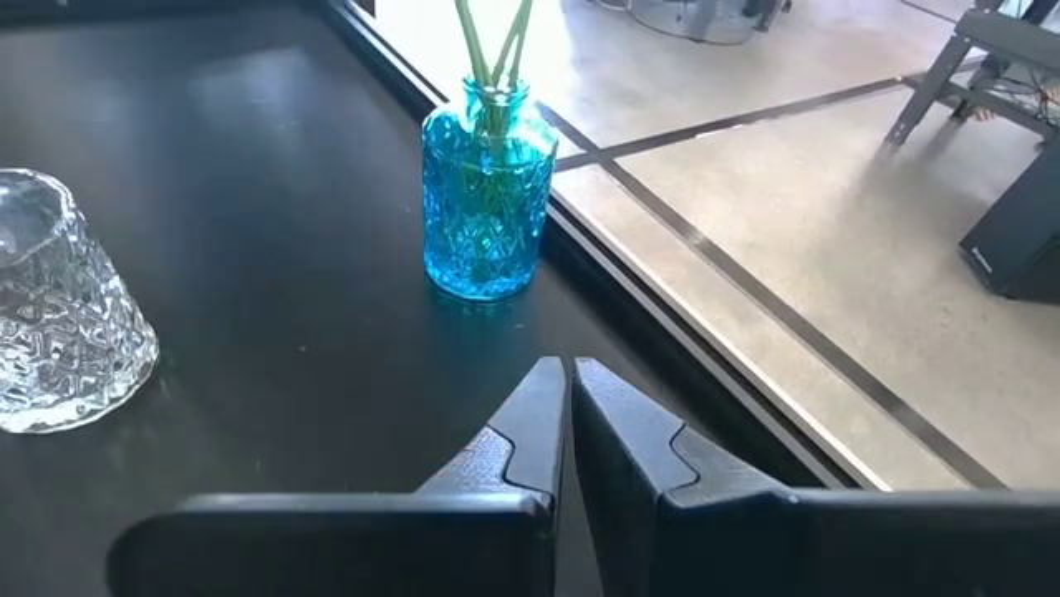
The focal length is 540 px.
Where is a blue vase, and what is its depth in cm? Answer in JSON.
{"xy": [491, 140], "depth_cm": 23.7}
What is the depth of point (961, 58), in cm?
210.1
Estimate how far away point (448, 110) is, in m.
0.25
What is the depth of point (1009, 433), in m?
1.32
